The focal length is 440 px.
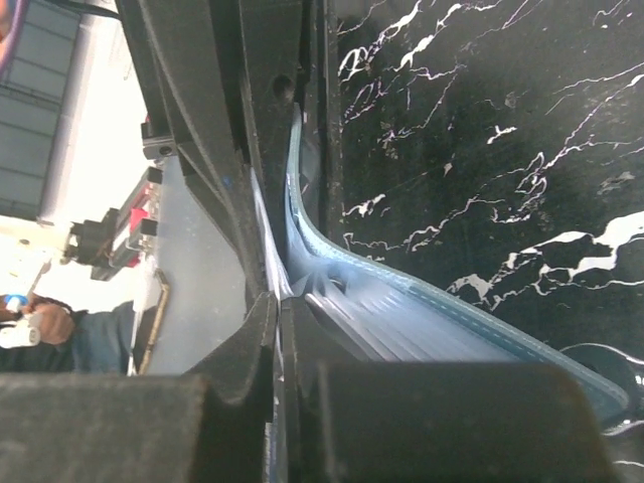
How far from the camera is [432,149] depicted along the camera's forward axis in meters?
0.28

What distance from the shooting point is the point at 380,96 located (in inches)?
12.89

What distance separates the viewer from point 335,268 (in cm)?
14.3

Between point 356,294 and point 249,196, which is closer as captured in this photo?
point 356,294

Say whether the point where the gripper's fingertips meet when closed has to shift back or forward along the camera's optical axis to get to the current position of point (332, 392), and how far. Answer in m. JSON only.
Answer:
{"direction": "back", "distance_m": 0.113}

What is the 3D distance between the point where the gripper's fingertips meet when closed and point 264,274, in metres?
0.02

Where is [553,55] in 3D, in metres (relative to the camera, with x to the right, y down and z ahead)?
(0.113, -0.091, 0.223)

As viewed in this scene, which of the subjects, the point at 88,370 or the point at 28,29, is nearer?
the point at 88,370

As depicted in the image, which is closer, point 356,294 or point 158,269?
point 356,294

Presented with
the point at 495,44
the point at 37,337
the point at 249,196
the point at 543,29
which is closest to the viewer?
the point at 249,196

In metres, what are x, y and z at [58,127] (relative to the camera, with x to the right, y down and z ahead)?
(-1.352, -0.588, 2.131)

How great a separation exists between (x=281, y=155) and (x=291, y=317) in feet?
0.22

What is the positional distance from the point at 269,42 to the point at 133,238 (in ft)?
2.51

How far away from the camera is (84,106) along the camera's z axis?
223.1 cm

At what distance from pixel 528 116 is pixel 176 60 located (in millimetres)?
174

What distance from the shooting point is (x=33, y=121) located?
6.776 feet

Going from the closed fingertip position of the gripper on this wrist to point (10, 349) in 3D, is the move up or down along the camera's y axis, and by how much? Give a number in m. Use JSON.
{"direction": "down", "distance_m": 0.245}

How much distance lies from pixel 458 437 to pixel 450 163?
248 mm

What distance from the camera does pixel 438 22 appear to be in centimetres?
29.3

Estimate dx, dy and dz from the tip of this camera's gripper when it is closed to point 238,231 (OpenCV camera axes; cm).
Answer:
(-1.7, -2.4, 1.6)

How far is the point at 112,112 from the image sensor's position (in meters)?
2.30

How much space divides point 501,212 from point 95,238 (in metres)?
1.00

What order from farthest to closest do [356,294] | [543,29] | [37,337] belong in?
1. [37,337]
2. [543,29]
3. [356,294]

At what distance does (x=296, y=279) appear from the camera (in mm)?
156

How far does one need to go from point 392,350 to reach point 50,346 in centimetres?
118.0

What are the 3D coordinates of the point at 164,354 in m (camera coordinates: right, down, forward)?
(-0.231, 0.166, 0.620)

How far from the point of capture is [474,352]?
12.6 centimetres
